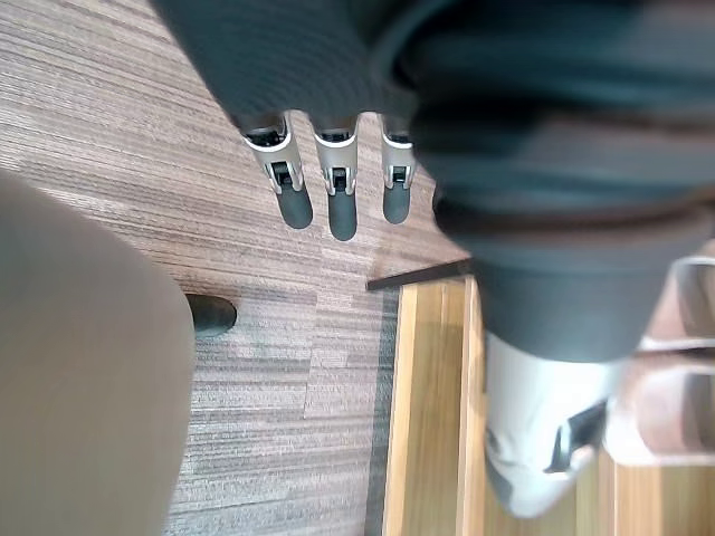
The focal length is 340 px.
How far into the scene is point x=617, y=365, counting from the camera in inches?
approximately 3.4 inches
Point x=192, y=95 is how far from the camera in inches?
approximately 21.5 inches
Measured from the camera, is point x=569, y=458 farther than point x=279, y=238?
no
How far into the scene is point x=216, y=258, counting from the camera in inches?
approximately 21.4 inches
